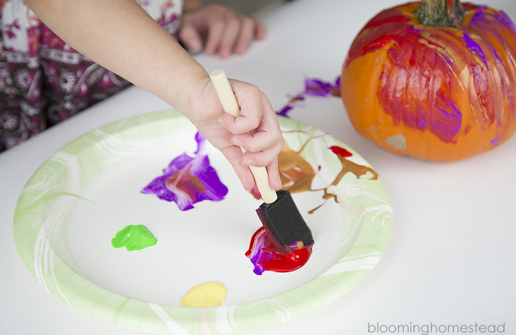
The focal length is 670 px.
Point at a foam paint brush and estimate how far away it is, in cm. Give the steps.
Position in the image: (274, 201)
Opposite edges: (213, 71), (296, 248)
Apparent span = sqrt((296 - 213)^2 + (248 - 71)^2) = 195 px
Real span ≈ 13.9 cm
Depth = focal length * real span / apparent span = 670 * 13.9 / 195 = 47.8 cm
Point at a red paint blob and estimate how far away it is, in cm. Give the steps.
Position in the image: (273, 255)
Opposite edges: (248, 250), (306, 263)
Apparent span = sqrt((306 - 248)^2 + (263 - 250)^2) = 59 px
Real span ≈ 4.3 cm
Depth = focal length * real span / apparent span = 670 * 4.3 / 59 = 48.8 cm
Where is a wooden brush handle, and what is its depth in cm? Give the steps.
Position in the image: (235, 112)
Opposite edges: (216, 70), (271, 203)
Apparent span = sqrt((271 - 216)^2 + (203 - 70)^2) = 144 px
Real span ≈ 9.9 cm
Depth = focal length * real span / apparent span = 670 * 9.9 / 144 = 46.1 cm
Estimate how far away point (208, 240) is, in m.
0.500
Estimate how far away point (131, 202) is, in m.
0.541
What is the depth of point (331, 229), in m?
0.503
